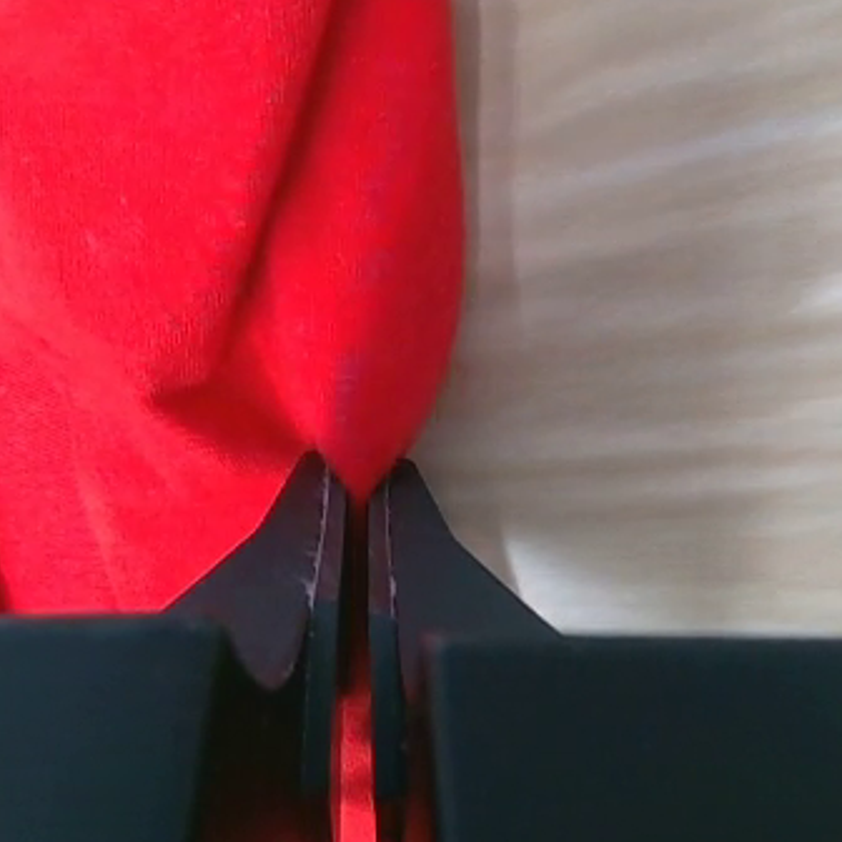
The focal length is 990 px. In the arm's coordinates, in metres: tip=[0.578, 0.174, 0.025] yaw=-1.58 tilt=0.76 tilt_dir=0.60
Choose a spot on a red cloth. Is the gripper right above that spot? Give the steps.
Red cloth: at (16, 169)
Going straight down, the gripper lands at: (369, 475)
Gap right in the image ~ -0.047 m
Gap up in the image ~ 0.046 m
Image right, in the arm's axes = (cos(yaw), sin(yaw)) = (cos(-1.58), sin(-1.58)) = (-0.009, -1.000)
Image up, in the arm's axes = (-sin(yaw), cos(yaw)) = (1.000, -0.009)
Move = gap right * image right + gap up * image up = -0.047 * (-0.009, -1.000) + 0.046 * (1.000, -0.009) = (0.046, 0.047) m
Target = tip + move = (0.578, 0.174) + (0.046, 0.047) = (0.624, 0.221) m
Distance to move = sqrt(0.046**2 + 0.047**2) = 0.066 m
Lined up (within 0.02 m)? 0.066 >= 0.02, so no
